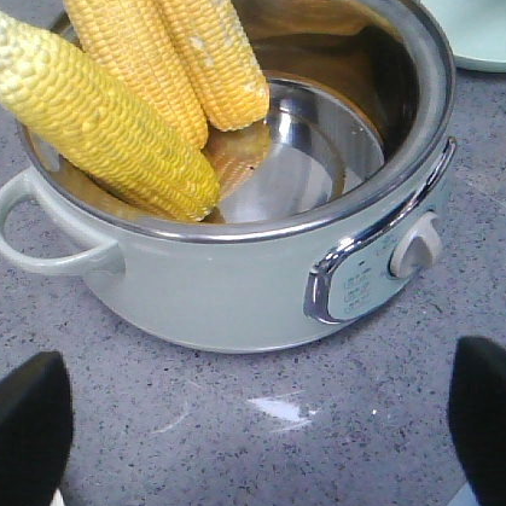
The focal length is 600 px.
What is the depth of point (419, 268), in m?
0.33
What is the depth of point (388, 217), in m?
0.28
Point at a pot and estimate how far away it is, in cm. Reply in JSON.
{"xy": [327, 231], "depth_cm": 27.0}
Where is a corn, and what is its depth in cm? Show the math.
Location: (57, 89)
Opposite edges: (47, 141), (106, 69)
Span in pixels = √((106 − 47)² + (141 − 69)²) = 93 px
True span ≈ 4.3 cm
Distance = focal length × true span / span in pixels = 600 × 4.3 / 93 = 27.7 cm
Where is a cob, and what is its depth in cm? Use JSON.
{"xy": [112, 13], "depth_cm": 33.1}
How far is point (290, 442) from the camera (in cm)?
34.1
